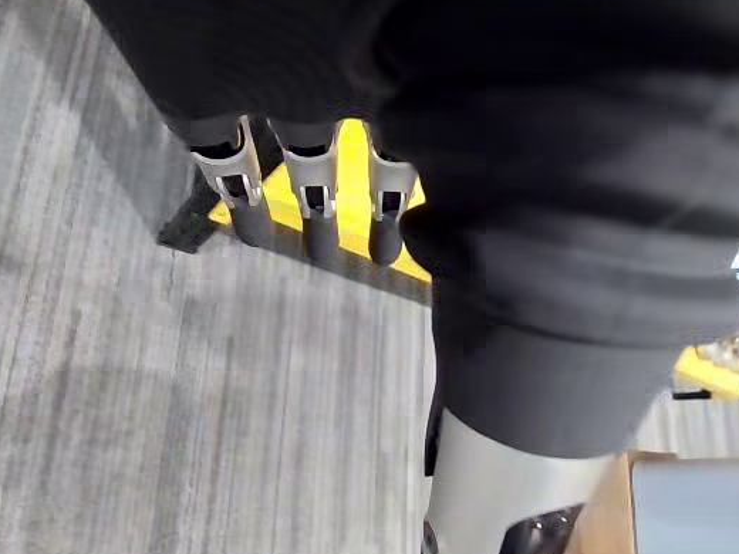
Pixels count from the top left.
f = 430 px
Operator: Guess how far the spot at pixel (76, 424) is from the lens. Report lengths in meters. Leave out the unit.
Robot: 0.486
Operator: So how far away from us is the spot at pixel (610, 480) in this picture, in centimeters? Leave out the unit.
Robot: 91.9
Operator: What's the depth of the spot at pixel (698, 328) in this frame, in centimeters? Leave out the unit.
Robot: 6.2
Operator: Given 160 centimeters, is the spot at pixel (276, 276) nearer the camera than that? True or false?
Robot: true
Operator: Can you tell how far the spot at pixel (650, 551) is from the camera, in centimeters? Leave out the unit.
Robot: 81.8
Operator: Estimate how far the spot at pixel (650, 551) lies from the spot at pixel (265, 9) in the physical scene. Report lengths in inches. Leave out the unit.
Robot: 45.2
